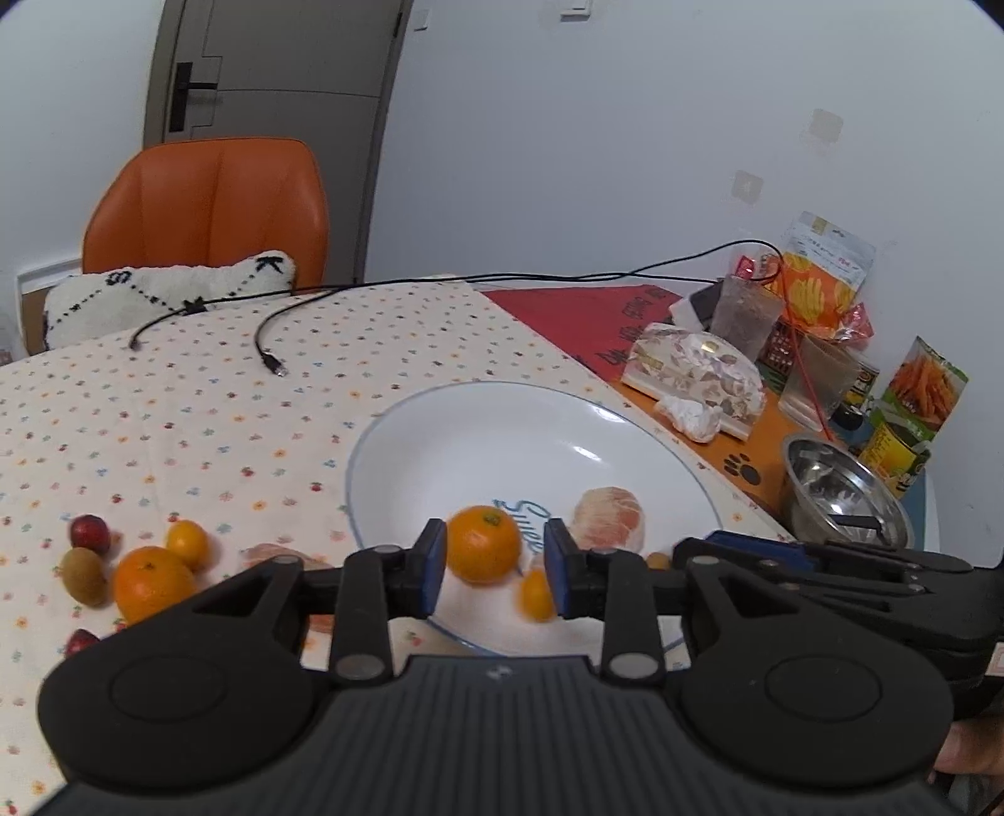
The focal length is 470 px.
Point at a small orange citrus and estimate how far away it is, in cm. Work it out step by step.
Position in the image: (482, 536)
Opposite edges: (484, 506), (484, 583)
Apparent size = 583 - 506 = 77 px
True size ≈ 3.7 cm
Distance from the camera = focal length * true size / apparent size = 470 * 3.7 / 77 = 22.6 cm
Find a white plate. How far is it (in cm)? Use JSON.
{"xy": [521, 449], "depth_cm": 30.7}
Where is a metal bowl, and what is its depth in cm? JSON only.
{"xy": [827, 483], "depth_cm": 34.1}
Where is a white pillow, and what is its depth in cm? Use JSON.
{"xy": [137, 290], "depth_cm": 55.9}
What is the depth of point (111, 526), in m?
0.188
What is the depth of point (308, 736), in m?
0.045
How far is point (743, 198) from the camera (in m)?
0.693
